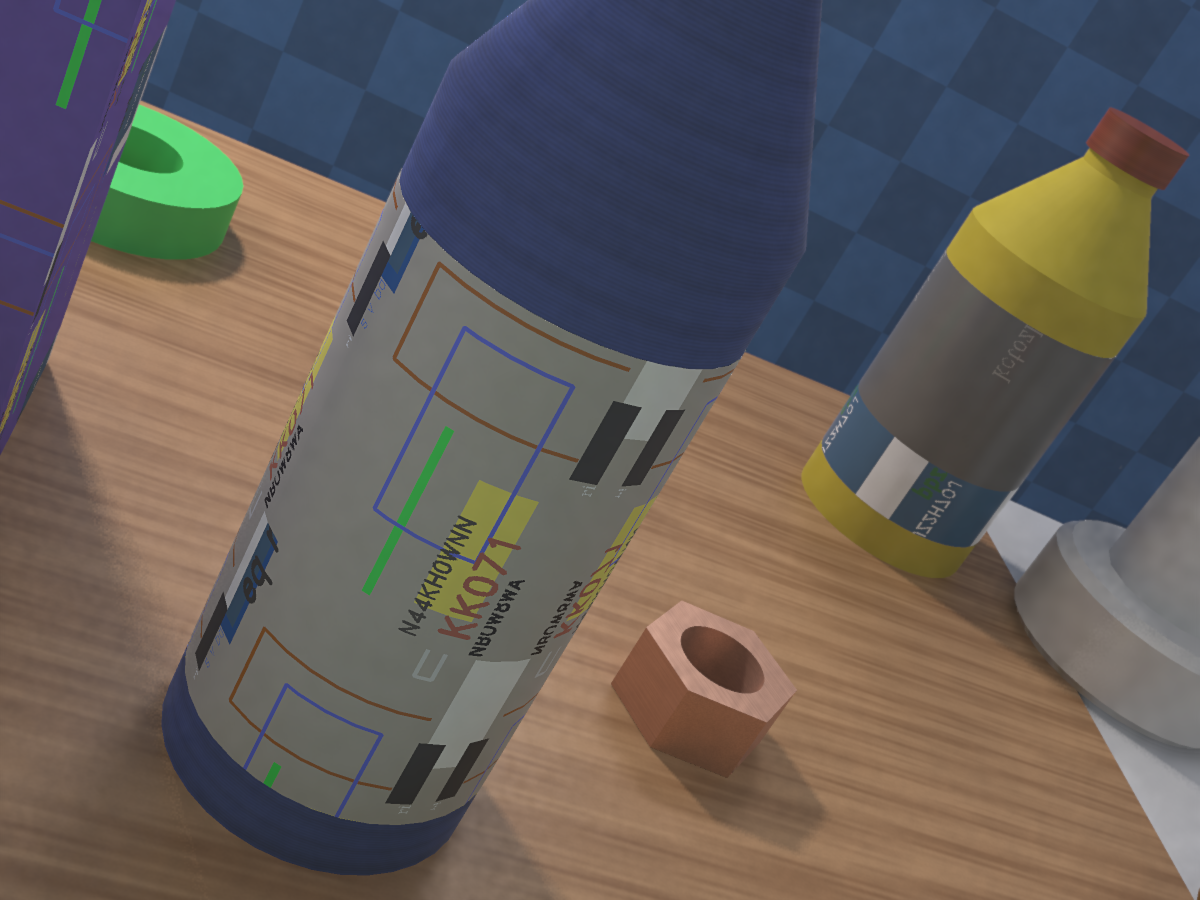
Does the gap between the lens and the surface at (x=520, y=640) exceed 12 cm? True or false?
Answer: true
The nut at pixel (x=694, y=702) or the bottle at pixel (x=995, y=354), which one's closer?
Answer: the nut
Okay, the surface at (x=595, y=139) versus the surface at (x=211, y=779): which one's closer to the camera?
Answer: the surface at (x=595, y=139)
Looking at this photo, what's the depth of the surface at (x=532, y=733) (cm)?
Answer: 35.2 cm
